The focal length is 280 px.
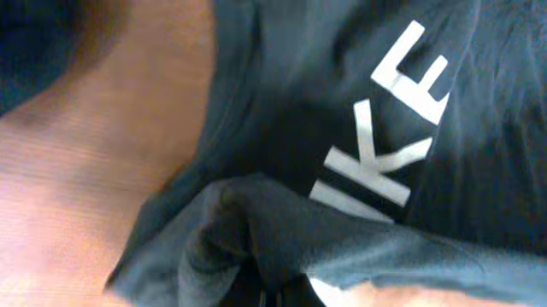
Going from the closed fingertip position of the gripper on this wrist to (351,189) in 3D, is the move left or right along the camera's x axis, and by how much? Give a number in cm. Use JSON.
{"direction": "right", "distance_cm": 6.5}

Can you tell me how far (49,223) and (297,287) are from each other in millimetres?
173

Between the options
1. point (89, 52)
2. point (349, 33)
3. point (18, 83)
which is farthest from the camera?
point (349, 33)

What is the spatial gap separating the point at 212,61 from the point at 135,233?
0.124 meters

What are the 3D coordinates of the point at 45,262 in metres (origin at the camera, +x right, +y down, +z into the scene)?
(-0.138, 0.065, 0.165)

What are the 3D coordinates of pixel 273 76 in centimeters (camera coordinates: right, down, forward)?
(-0.1, -5.6, 19.9)

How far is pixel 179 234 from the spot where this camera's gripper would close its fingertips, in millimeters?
105

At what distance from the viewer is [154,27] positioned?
168mm

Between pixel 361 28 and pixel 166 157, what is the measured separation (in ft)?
0.571

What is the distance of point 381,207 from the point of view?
242mm

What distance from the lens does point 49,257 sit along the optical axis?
0.543 feet

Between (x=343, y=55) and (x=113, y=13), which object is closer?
(x=113, y=13)

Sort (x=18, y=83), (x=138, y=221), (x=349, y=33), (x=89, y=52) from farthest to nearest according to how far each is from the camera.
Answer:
(x=349, y=33)
(x=138, y=221)
(x=89, y=52)
(x=18, y=83)

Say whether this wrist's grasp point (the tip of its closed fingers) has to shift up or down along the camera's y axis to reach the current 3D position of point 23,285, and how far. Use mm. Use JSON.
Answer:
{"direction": "down", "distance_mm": 44}

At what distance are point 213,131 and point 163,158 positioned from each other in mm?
37

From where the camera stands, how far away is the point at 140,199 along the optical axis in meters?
0.180

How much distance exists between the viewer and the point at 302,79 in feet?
0.677

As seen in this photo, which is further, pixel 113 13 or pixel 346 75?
pixel 346 75

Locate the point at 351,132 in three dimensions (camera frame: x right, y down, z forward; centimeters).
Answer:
(6.2, -1.7, 22.5)

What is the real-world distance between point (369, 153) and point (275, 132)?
0.277 feet

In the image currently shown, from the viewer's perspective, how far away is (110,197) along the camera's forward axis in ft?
0.568

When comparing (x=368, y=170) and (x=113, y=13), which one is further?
(x=368, y=170)

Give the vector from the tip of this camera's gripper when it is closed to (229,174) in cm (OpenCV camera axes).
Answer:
(-3.1, -1.9, 10.3)

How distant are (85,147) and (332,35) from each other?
0.184 m

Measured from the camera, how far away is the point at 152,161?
0.588 ft

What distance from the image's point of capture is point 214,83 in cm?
18.6

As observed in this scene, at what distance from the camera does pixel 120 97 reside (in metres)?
0.167
